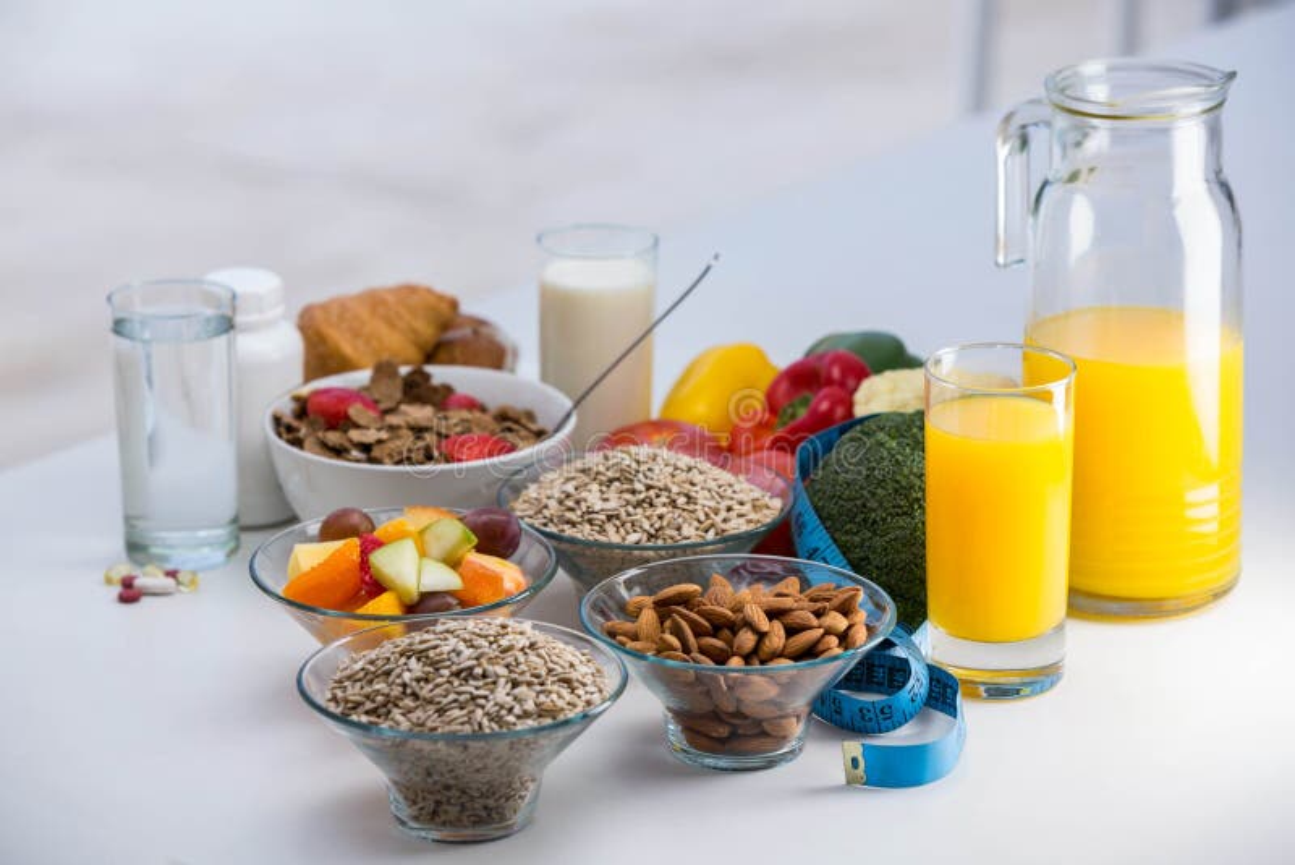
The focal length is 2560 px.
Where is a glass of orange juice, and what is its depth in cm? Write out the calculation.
Location: (997, 514)
Opposite edges: (997, 342), (997, 698)
Apparent size = 698 - 342 = 356 px
True size ≈ 14.5 cm
Distance = focal length · true size / apparent size = 2560 · 14.5 / 356 = 104.3 cm
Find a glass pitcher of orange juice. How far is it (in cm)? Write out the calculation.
Location: (1138, 323)
Opposite edges: (1109, 60), (1167, 614)
Apparent size = √((1167 - 1109)² + (614 - 60)²) = 557 px
True size ≈ 23.9 cm
Distance = focal length · true size / apparent size = 2560 · 23.9 / 557 = 109.8 cm
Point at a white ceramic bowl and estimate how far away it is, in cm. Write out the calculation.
Location: (418, 480)
Opposite edges: (279, 480), (573, 418)
Apparent size = √((573 - 279)² + (480 - 418)²) = 300 px
True size ≈ 13.9 cm
Distance = focal length · true size / apparent size = 2560 · 13.9 / 300 = 118.6 cm
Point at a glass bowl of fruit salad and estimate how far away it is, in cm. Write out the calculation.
Location: (400, 567)
Opposite edges: (251, 577), (556, 558)
Apparent size = √((556 - 251)² + (577 - 558)²) = 306 px
True size ≈ 12.6 cm
Distance = focal length · true size / apparent size = 2560 · 12.6 / 306 = 105.4 cm
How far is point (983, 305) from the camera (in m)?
1.57
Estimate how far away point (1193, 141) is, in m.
1.08
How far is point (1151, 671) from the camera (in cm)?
109.7
